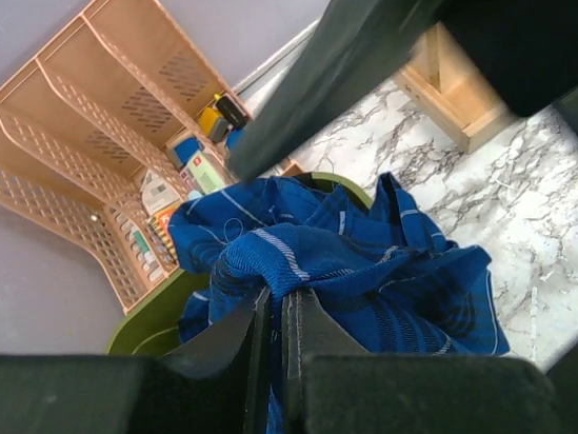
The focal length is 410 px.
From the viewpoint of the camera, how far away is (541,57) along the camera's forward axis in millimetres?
101

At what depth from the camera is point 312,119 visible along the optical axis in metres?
0.104

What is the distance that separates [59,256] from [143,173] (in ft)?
0.680

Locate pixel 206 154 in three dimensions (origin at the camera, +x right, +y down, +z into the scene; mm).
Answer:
(-125, -95, 641)

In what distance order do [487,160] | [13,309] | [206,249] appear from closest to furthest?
[206,249] < [13,309] < [487,160]

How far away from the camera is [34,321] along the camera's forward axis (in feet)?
1.620

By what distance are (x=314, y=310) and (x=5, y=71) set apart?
24.24 inches

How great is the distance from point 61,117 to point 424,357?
2.219ft

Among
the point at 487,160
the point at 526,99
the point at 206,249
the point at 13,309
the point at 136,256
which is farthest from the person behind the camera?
the point at 136,256

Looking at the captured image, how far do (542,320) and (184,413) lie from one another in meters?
0.556

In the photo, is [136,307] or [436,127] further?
[436,127]

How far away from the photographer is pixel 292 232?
147 millimetres

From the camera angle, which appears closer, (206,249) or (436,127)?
(206,249)

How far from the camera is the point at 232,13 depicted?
25.84 inches

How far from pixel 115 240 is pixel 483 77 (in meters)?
0.704

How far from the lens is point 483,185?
55.9 cm

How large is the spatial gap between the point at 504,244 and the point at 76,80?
0.618m

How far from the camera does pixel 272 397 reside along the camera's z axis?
120 millimetres

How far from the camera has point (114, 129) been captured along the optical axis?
59.6 centimetres

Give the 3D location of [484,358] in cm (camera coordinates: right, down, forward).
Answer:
(1.6, 1.2, 3.3)

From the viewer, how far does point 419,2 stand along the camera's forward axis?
9.5 cm

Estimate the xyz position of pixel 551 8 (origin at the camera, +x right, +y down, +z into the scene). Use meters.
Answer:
(0.060, -0.047, 0.093)
